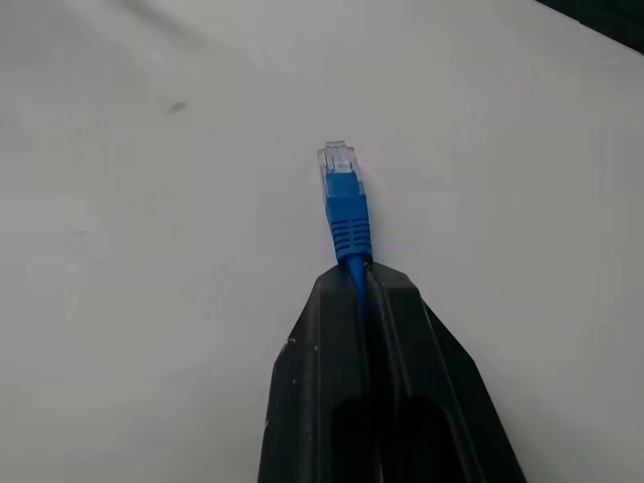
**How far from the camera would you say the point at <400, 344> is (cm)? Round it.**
Approximately 6 centimetres

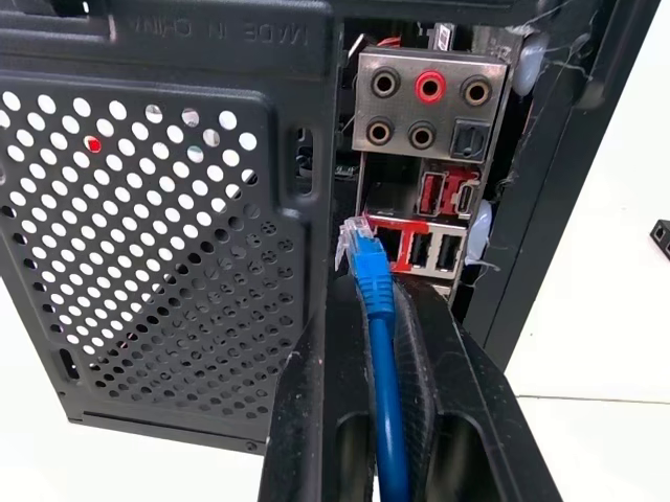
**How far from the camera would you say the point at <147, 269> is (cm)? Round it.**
Approximately 15 centimetres

